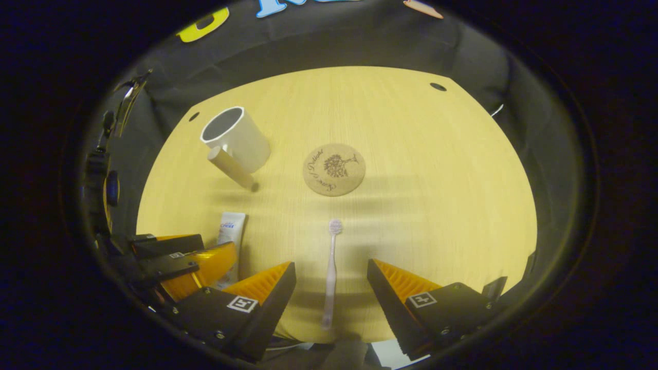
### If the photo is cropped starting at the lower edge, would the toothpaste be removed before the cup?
yes

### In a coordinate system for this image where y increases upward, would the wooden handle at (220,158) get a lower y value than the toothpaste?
no

